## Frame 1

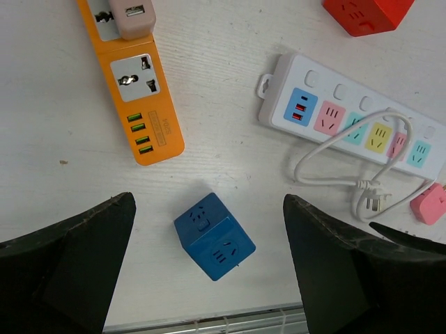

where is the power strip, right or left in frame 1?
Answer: left
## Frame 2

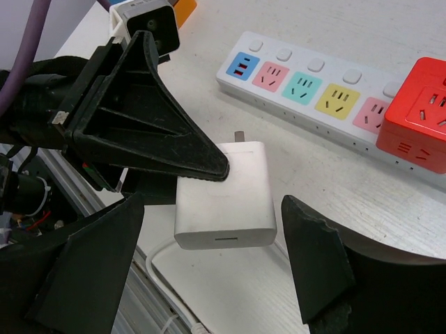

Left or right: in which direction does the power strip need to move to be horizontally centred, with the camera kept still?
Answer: left
